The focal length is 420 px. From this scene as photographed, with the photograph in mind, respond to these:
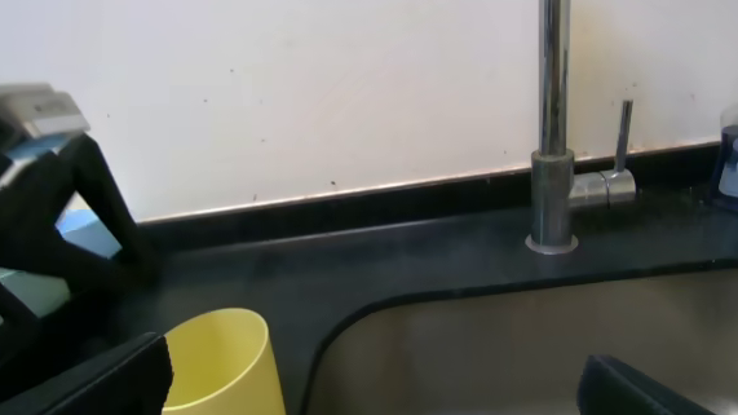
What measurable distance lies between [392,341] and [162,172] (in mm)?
342

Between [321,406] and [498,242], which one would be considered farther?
[498,242]

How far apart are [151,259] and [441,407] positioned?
0.973 ft

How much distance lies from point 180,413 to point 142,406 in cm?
13.9

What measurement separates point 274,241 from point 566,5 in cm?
38.3

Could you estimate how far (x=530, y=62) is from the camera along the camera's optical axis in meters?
0.427

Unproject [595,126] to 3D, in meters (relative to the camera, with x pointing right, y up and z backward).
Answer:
(0.243, 0.087, -0.451)

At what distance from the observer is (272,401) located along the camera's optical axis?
23.8 centimetres

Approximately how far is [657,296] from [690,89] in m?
0.227

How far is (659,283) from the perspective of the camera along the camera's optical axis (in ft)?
1.146

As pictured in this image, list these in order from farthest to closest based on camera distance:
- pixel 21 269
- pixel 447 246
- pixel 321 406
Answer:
1. pixel 447 246
2. pixel 321 406
3. pixel 21 269

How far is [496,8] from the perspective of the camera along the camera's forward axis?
410mm

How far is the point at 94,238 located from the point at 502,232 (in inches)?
17.42

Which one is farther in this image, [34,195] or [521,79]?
[521,79]

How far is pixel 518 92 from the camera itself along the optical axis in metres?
0.440

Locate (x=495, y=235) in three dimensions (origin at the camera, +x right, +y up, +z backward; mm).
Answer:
(131, -29, -434)

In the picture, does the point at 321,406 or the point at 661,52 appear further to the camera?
the point at 661,52

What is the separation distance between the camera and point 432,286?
1.242 feet

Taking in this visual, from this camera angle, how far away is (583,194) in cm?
37.0

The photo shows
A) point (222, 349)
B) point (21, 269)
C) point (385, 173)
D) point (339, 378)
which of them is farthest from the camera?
point (385, 173)

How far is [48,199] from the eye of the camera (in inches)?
6.61

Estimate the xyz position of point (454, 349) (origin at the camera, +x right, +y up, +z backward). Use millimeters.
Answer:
(78, -130, -383)

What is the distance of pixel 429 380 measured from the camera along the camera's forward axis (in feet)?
1.263
